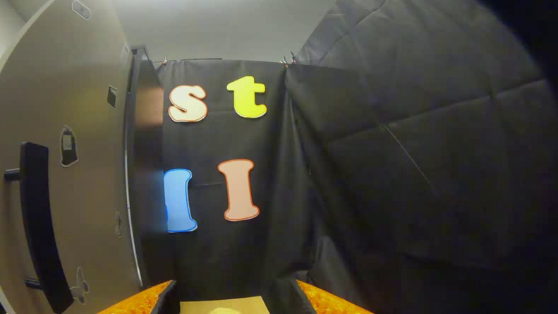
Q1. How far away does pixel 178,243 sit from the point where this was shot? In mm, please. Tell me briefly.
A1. Somewhere near 712 millimeters.

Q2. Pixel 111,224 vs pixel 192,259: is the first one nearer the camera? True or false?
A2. True

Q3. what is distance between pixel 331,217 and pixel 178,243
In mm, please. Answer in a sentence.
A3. They're about 578 millimeters apart.

